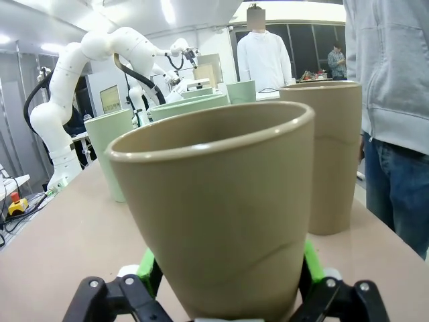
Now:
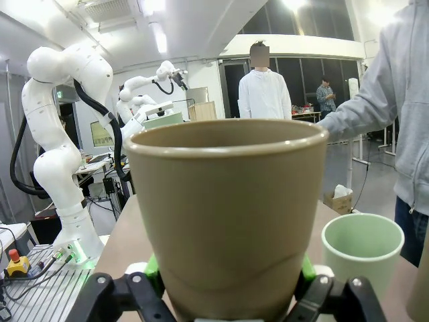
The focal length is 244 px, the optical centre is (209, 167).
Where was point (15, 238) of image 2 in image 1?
[18, 185]
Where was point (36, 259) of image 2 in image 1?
[34, 201]
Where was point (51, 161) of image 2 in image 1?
[44, 112]
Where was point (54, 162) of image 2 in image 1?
[47, 113]
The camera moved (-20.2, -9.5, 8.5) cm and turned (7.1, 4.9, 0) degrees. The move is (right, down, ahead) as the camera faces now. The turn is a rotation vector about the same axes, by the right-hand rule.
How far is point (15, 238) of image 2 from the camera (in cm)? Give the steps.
Match in image 1: (18, 185)
Lens distortion: too large to triangulate
Depth by eye: about 70.9 cm
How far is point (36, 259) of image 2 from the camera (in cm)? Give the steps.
Match in image 1: (34, 201)
Lens distortion: too large to triangulate
Depth by eye: about 72.2 cm
